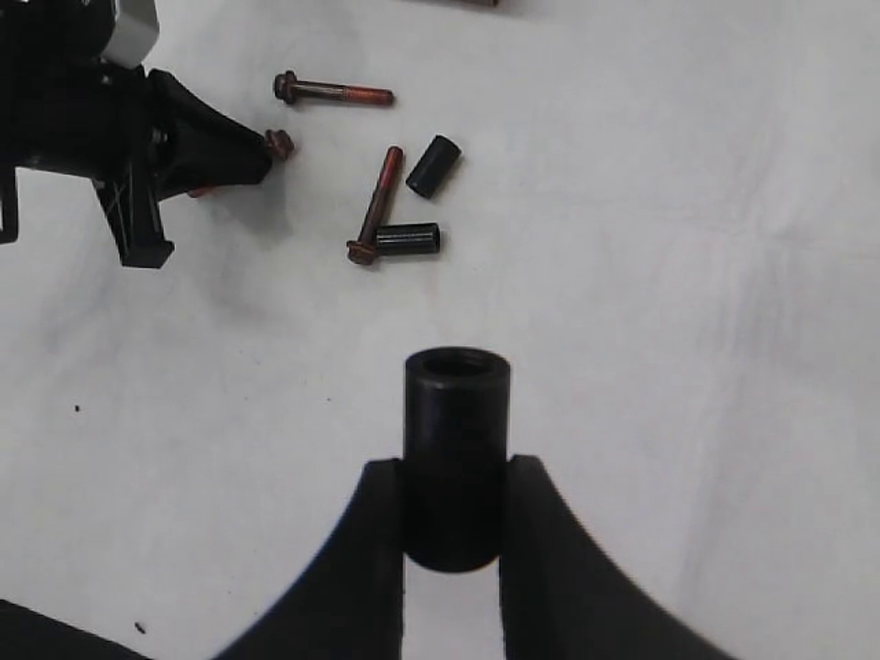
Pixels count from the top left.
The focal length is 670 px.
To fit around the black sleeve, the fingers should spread 0.7 inches.
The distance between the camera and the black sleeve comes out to 4.2 inches.
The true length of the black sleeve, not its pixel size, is 1.5 inches.
